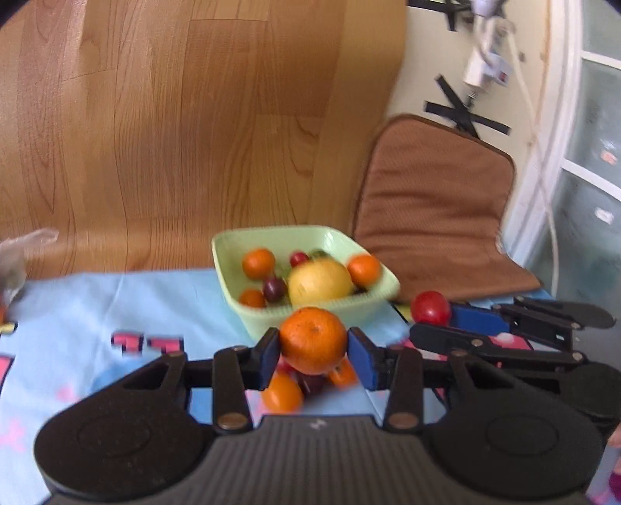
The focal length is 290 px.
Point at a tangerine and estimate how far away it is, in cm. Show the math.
Position in the image: (313, 340)
Opposite edges: (311, 307), (316, 375)
Apparent size = √((316 − 311)² + (375 − 307)²) = 68 px
Real size ≈ 3.6 cm
Depth = focal length × real size ÷ apparent size = 290 × 3.6 ÷ 68 = 15.4 cm
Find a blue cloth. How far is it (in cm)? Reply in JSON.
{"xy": [117, 299], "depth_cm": 27.3}
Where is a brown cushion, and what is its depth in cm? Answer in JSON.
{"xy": [431, 210], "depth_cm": 46.5}
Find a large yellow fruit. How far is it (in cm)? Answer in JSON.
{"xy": [320, 282], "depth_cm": 26.7}
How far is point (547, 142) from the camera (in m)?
0.443
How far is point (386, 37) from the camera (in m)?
0.276
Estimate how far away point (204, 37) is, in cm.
23.0
